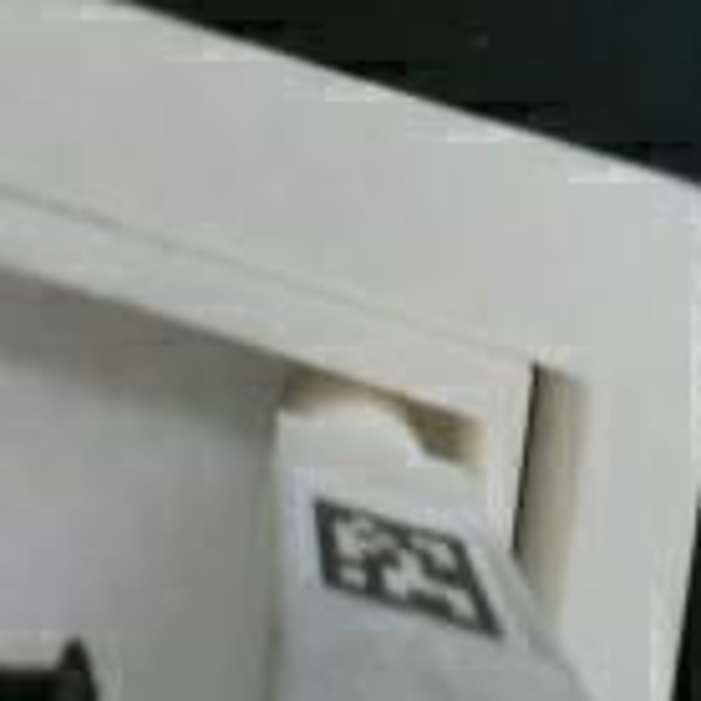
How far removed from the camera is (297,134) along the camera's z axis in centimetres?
12.6

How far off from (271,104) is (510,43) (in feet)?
0.177

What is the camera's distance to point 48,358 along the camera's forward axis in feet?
0.508

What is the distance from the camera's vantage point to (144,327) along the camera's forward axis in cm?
15.5

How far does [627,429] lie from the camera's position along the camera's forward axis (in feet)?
0.437

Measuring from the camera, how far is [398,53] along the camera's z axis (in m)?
0.155

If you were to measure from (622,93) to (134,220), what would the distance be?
9.4cm

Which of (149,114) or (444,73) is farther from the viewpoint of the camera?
(444,73)

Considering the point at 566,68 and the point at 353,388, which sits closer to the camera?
the point at 353,388

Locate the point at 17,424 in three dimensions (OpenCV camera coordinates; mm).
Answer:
(-65, 8, 156)

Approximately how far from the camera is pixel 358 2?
15.4cm

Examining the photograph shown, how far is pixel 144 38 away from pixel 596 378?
0.079m

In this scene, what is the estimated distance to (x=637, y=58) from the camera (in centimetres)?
15.6

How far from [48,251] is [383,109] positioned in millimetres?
55

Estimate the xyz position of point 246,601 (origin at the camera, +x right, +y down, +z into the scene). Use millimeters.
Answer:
(-21, 28, 161)

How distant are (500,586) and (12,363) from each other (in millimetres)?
102

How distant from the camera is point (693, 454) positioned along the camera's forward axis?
0.134 metres

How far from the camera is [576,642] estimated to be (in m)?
0.137

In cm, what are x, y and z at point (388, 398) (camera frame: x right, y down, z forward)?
(0.6, 0.5, 13.5)

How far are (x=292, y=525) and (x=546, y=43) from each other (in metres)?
0.088

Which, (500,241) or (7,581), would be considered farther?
(7,581)
